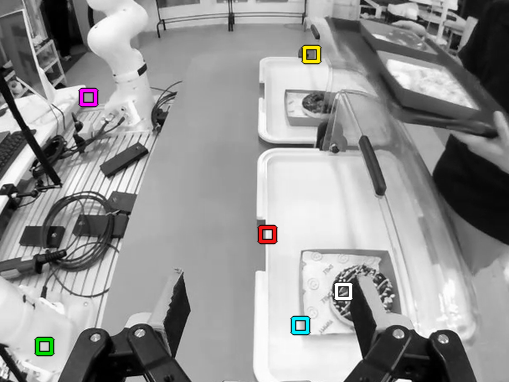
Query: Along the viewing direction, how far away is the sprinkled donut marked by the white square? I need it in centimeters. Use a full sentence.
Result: The depth of the sprinkled donut marked by the white square is 41 cm.
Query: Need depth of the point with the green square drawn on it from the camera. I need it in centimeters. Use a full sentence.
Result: Along the camera's viewing axis, the point with the green square drawn on it is 42 cm out.
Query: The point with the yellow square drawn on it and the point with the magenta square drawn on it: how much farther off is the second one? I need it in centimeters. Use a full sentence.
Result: The front-to-back separation from the point with the yellow square drawn on it back to the point with the magenta square drawn on it is 177 cm.
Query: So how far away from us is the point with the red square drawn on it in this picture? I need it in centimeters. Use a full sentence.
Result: The picture puts the point with the red square drawn on it at a depth of 50 cm.
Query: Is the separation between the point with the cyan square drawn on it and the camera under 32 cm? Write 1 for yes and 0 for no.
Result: 0
